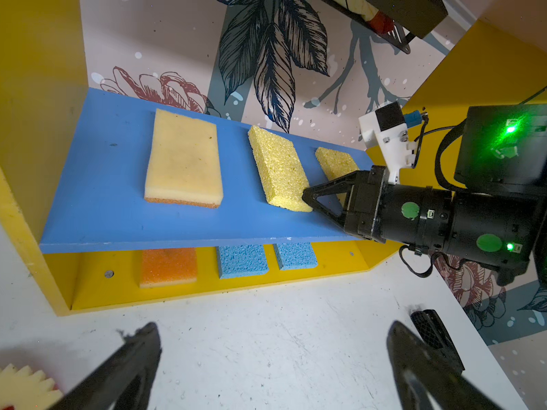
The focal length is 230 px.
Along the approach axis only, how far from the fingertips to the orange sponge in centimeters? 17.4 cm
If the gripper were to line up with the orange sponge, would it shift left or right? left
